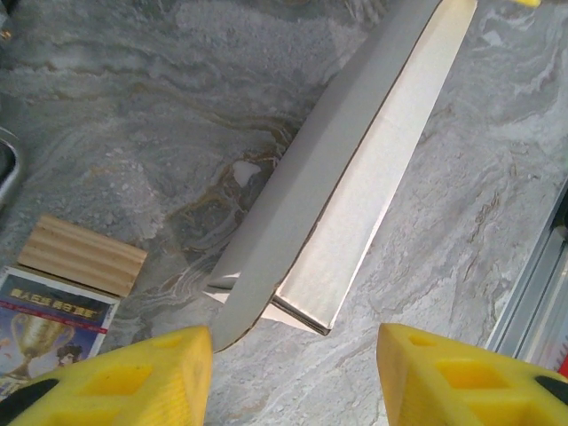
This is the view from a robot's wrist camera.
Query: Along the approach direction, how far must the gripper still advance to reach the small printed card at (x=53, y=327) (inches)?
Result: About 2.7 in.
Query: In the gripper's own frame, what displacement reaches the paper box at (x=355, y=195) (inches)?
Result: Right: 0.9 in / up: 0.8 in / forward: 2.1 in.
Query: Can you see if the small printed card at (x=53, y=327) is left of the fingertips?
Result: Yep.
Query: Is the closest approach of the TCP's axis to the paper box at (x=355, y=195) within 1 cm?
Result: Nope.
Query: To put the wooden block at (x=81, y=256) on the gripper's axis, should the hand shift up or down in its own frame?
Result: Down.
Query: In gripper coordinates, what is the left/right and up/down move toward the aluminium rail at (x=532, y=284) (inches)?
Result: Right: 10.8 in / down: 6.7 in.
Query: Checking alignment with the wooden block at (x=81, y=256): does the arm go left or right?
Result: Left.
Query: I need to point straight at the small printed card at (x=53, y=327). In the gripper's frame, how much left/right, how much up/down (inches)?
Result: Left: 5.0 in / down: 2.5 in.
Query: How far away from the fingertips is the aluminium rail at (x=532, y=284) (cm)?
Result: About 41.2 cm.
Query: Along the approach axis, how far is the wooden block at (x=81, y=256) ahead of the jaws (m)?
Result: About 0.097 m.
